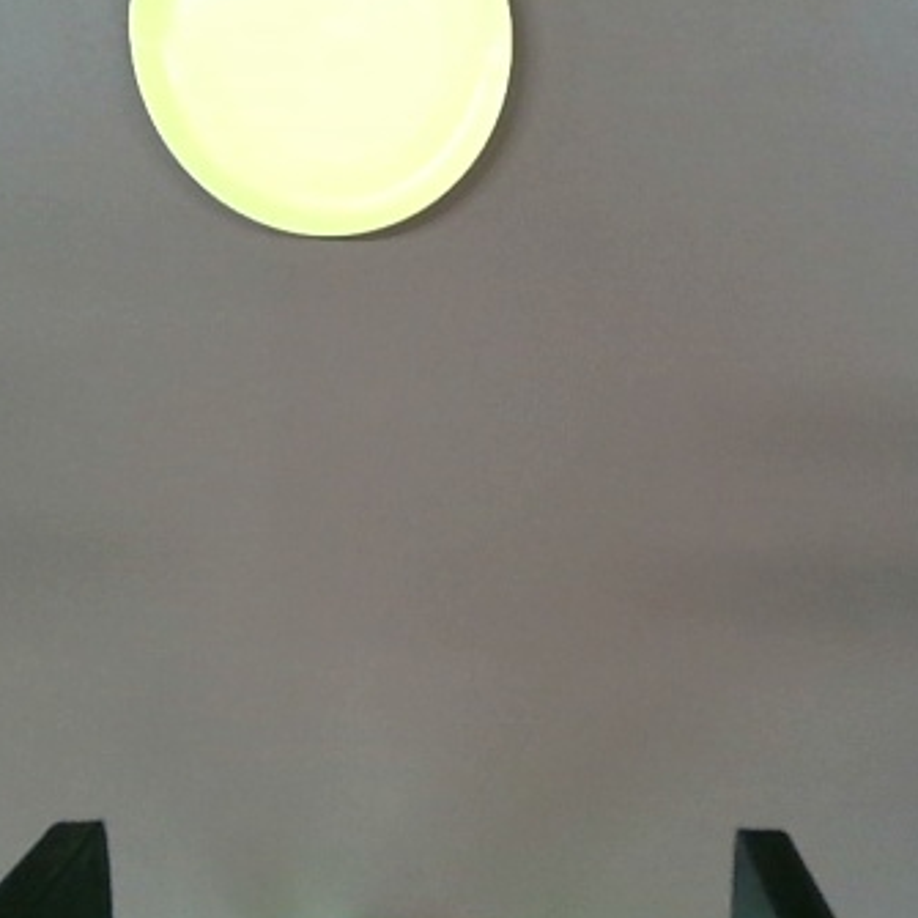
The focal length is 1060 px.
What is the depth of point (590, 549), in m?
0.609
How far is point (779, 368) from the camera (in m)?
0.575
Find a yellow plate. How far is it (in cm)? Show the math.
Position in the image: (321, 28)
Opposite edges: (130, 31), (511, 31)
Span in pixels = 511 - 130 = 381 px
True span ≈ 18.7 cm
Depth = focal length · true span / span in pixels = 1060 · 18.7 / 381 = 52.0 cm
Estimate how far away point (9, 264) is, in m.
0.564
